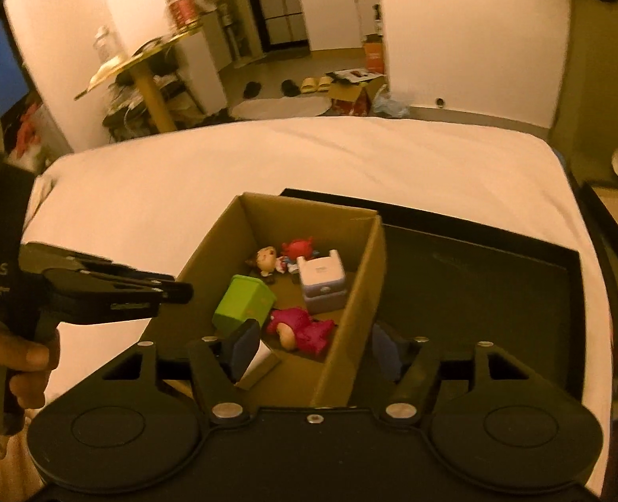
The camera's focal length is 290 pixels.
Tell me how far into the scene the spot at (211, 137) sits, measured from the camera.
652 millimeters
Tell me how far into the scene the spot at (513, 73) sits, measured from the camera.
976 millimeters
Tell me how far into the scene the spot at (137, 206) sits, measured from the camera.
542 millimeters
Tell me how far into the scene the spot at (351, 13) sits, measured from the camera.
1845 millimeters
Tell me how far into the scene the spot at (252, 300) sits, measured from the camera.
281 millimeters
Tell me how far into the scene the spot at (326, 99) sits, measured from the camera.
1615 millimeters
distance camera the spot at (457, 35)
956 millimeters
